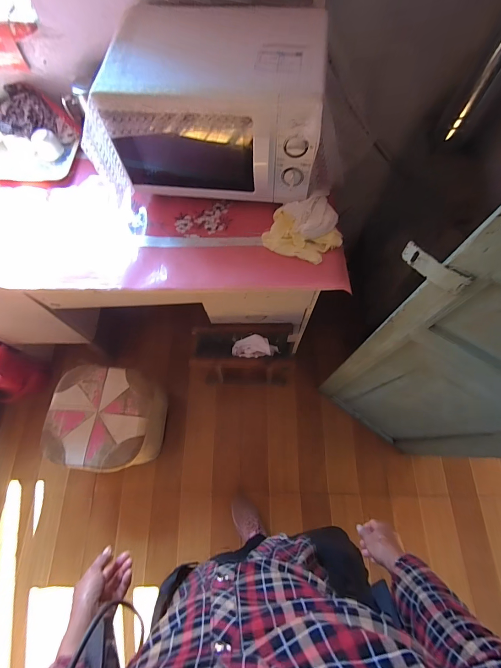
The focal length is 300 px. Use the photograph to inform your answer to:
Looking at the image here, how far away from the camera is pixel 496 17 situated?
2.120 ft

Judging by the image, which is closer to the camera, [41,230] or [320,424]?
[41,230]

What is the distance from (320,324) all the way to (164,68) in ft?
3.874

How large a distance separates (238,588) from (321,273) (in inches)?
24.78

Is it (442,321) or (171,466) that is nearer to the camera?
(442,321)

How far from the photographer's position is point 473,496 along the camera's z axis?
1.228 m

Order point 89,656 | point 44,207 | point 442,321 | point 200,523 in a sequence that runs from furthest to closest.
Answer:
1. point 200,523
2. point 44,207
3. point 442,321
4. point 89,656

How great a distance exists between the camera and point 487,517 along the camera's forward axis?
47.45 inches

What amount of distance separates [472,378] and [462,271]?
0.310 m

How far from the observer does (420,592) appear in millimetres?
407

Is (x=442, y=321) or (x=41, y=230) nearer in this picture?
(x=442, y=321)

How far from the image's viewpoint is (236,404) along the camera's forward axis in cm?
134.6

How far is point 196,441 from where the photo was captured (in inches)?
50.96

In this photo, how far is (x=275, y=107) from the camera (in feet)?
1.863

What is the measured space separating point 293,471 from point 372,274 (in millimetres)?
869

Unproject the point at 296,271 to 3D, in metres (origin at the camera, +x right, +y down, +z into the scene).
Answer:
(0.118, -0.159, 0.762)

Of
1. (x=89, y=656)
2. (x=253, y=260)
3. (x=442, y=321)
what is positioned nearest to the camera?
(x=89, y=656)

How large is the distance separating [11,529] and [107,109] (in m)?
1.524

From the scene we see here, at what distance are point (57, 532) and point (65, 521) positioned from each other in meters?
0.048

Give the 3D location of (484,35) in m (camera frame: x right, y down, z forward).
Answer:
(0.527, -0.670, 0.676)

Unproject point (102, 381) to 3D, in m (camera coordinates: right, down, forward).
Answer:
(-0.529, 0.170, 1.077)

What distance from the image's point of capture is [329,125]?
637 mm

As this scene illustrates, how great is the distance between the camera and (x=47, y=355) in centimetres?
135.1
